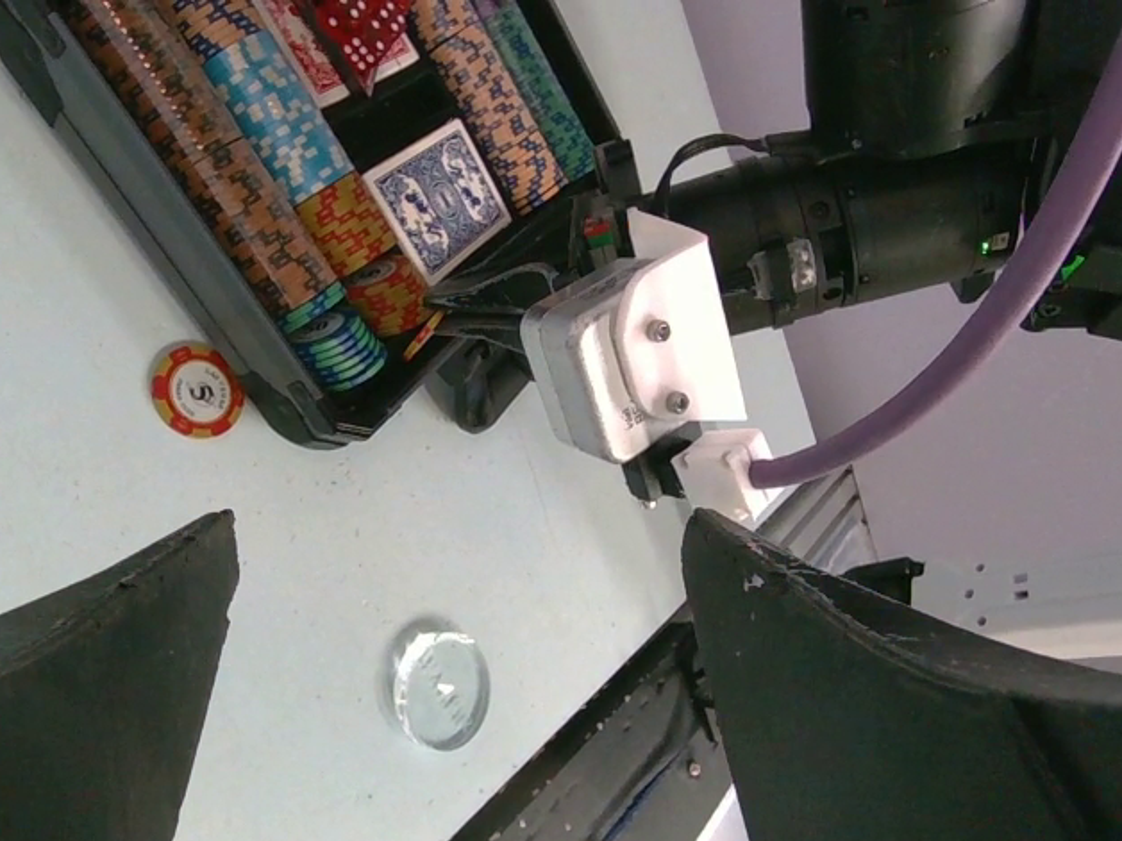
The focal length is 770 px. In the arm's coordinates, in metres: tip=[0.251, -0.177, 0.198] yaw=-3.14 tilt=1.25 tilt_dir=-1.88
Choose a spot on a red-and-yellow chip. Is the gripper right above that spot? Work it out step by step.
Red-and-yellow chip: at (193, 383)
Going straight down, the gripper lands at: (109, 579)
Gap right in the picture ≈ 0.024 m
Gap up in the picture ≈ 0.082 m
Picture right, in the arm's axes = (cos(yaw), sin(yaw)) = (cos(-3.14), sin(-3.14)) = (-1.000, -0.002)
Picture up, in the arm's axes = (-sin(yaw), cos(yaw)) = (0.002, -1.000)
Move = gap right · picture right + gap up · picture up = 0.024 · (-1.000, -0.002) + 0.082 · (0.002, -1.000) = (-0.024, -0.082) m
Goal = tip + move = (0.251, -0.177) + (-0.024, -0.082) = (0.227, -0.259) m
Distance to move = √((-0.024)² + (-0.082)²) = 0.085 m
Lined up (within 0.02 m)? 0.085 ≥ 0.02, so no
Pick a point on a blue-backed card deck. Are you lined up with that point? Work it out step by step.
Blue-backed card deck: at (435, 191)
Going straight down, the gripper lands at: (109, 579)
Gap right in the picture ≈ 0.135 m
Gap up in the picture ≈ 0.208 m
Picture right, in the arm's axes = (cos(yaw), sin(yaw)) = (cos(-3.14), sin(-3.14)) = (-1.000, -0.002)
Picture up, in the arm's axes = (-sin(yaw), cos(yaw)) = (0.002, -1.000)
Move = gap right · picture right + gap up · picture up = 0.135 · (-1.000, -0.002) + 0.208 · (0.002, -1.000) = (-0.135, -0.208) m
Goal = tip + move = (0.251, -0.177) + (-0.135, -0.208) = (0.116, -0.385) m
Distance to move = √((-0.135)² + (-0.208)²) = 0.248 m
Lined up (within 0.02 m)? 0.248 ≥ 0.02, so no
